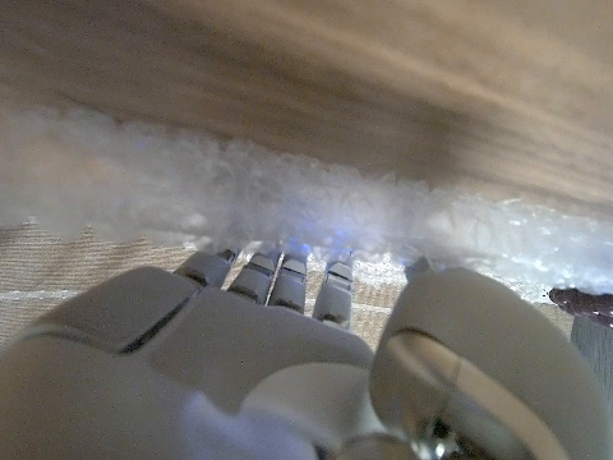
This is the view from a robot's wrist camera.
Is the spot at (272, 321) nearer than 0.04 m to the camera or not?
no
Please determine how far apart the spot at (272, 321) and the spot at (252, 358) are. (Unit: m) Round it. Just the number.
0.01
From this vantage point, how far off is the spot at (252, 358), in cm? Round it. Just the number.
6
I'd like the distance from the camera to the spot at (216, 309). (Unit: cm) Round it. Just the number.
7
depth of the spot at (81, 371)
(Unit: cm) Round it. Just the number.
5
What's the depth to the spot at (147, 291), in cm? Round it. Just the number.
7
